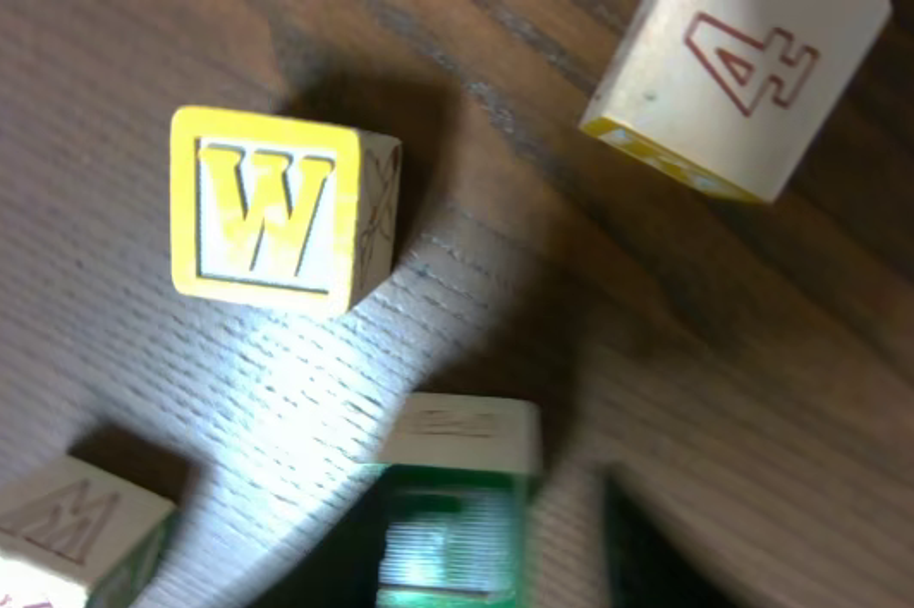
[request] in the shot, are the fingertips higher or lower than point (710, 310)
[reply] Lower.
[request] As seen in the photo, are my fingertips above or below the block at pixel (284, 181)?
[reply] Below.
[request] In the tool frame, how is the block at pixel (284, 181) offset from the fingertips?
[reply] Left 1.2 inches / up 2.1 inches / forward 0.5 inches.
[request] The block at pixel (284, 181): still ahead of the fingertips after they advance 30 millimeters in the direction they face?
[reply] No.
